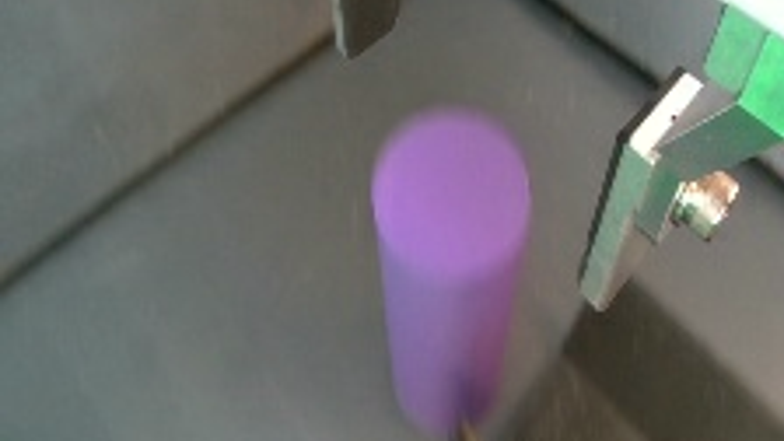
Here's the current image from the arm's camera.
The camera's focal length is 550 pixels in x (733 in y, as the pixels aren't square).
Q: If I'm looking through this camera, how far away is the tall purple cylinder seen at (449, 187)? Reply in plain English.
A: The estimated depth of the tall purple cylinder seen at (449, 187) from the camera is 6.8 in.
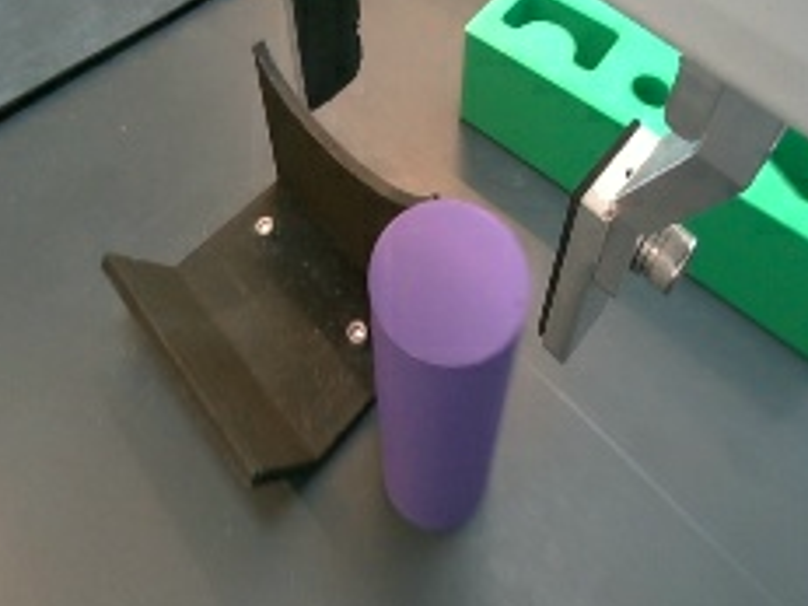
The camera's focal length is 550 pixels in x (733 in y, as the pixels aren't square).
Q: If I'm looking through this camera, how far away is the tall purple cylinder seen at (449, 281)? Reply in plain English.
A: The estimated depth of the tall purple cylinder seen at (449, 281) from the camera is 6.6 in.
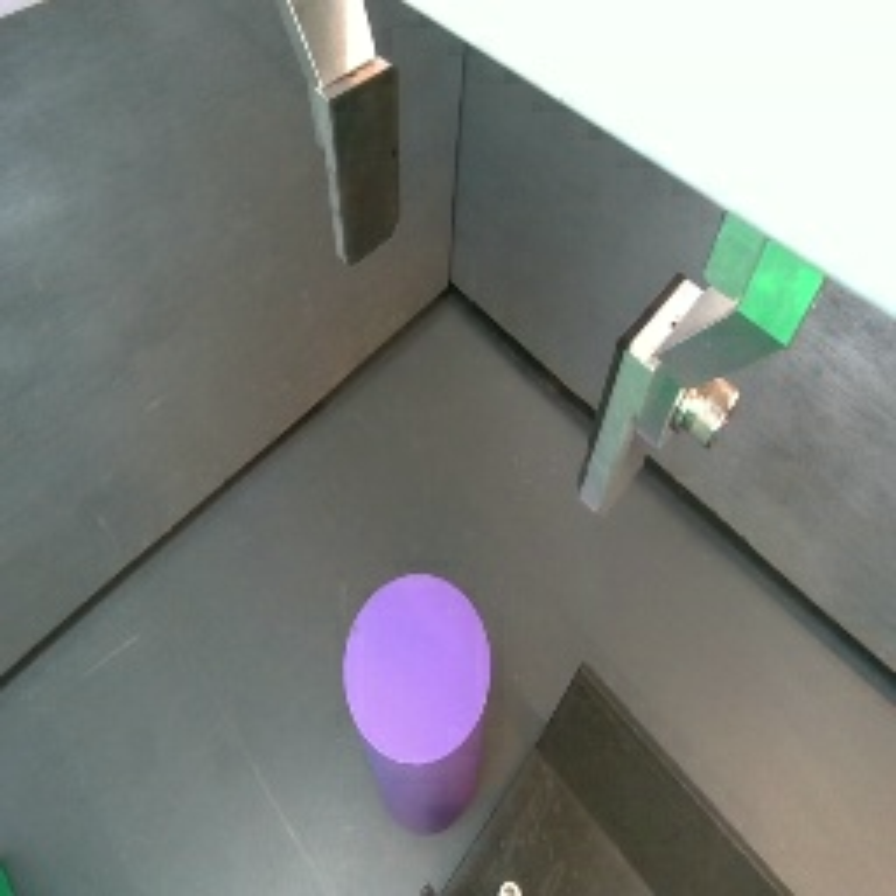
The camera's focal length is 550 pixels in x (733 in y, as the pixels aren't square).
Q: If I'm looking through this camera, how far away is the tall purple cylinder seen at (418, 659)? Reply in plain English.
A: The estimated depth of the tall purple cylinder seen at (418, 659) from the camera is 7.3 in.
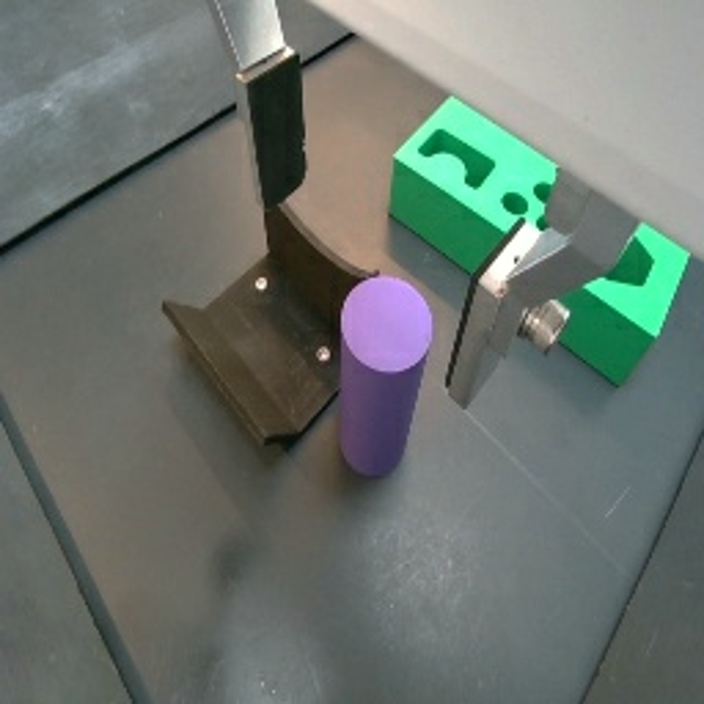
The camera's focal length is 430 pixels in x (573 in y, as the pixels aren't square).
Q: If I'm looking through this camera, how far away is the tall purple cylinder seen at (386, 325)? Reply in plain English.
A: The estimated depth of the tall purple cylinder seen at (386, 325) from the camera is 9.1 in.
